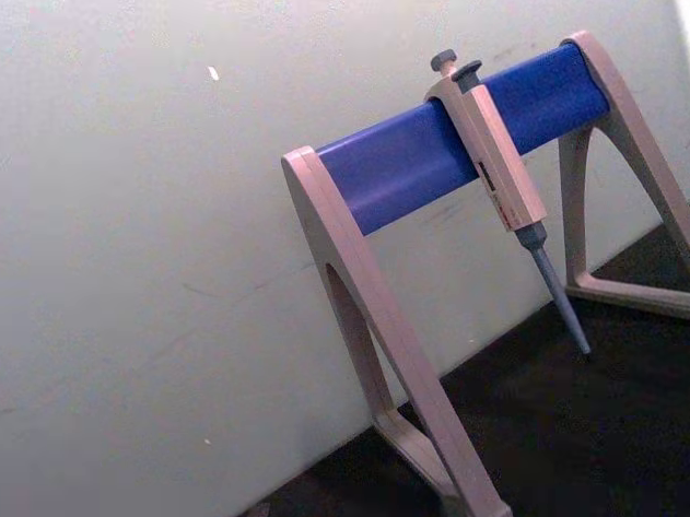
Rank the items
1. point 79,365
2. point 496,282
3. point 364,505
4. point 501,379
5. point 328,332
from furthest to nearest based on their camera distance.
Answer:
point 496,282
point 328,332
point 79,365
point 501,379
point 364,505

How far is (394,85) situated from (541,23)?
0.18m

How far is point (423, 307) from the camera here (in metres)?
0.43

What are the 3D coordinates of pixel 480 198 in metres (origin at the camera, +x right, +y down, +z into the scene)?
(0.139, -0.062, 0.439)

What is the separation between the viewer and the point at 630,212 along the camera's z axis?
1.606 feet

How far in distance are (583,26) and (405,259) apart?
1.021 feet

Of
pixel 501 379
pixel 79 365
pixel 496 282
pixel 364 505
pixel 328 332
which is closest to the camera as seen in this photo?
pixel 364 505

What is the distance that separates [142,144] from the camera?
333mm

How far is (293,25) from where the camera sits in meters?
0.35

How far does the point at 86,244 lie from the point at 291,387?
0.21 m

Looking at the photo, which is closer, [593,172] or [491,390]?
[491,390]

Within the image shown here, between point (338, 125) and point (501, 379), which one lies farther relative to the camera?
point (338, 125)

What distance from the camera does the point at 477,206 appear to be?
43.9 centimetres

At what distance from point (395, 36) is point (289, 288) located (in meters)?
0.25

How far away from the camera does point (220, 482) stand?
1.323 feet

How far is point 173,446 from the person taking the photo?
384 millimetres

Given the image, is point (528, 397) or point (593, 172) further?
point (593, 172)

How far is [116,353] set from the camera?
35.5cm

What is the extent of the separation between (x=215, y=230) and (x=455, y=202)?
232mm

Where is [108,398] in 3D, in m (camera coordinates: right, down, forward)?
(-0.197, 0.117, 0.359)

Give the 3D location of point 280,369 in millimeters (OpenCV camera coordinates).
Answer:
(-60, 104, 403)

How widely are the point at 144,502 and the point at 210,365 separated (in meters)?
0.14

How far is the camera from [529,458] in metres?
0.24
